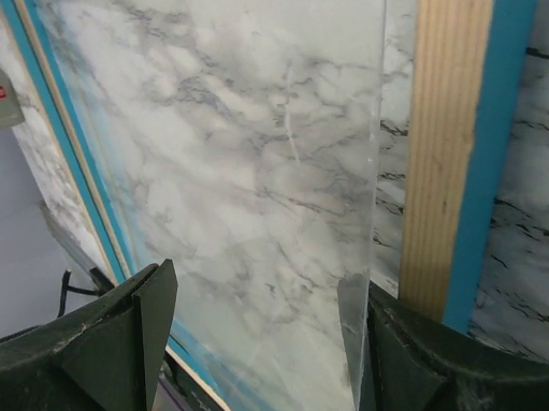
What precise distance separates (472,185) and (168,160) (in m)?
0.18

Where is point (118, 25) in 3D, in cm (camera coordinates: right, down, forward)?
(-7.9, -9.2, 21.7)

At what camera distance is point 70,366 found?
78mm

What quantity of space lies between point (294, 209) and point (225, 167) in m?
0.05

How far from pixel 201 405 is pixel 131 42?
15.43 inches

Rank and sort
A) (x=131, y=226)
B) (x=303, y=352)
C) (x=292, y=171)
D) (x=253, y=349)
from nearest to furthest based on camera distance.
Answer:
(x=292, y=171)
(x=303, y=352)
(x=253, y=349)
(x=131, y=226)

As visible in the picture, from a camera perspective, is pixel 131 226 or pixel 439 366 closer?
pixel 439 366

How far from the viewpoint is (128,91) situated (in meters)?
0.24

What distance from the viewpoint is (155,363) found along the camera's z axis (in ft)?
0.44

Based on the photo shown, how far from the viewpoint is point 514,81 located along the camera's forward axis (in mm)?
90

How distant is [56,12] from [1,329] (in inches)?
26.82

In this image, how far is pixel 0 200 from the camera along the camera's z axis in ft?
2.12

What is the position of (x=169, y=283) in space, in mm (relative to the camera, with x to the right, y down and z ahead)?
(-39, 29, 153)

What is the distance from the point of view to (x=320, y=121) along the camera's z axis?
143mm

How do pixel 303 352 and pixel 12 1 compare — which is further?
pixel 12 1

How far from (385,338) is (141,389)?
0.07 meters

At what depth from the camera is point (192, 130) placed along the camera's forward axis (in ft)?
0.68

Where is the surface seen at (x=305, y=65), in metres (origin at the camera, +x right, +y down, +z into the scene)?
(0.010, -0.045, 0.137)

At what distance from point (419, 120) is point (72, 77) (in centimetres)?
28.1

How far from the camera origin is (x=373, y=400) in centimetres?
10.3

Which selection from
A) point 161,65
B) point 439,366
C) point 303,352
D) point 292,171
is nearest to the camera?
point 439,366

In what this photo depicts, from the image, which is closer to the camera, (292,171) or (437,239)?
(437,239)

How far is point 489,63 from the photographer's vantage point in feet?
0.27
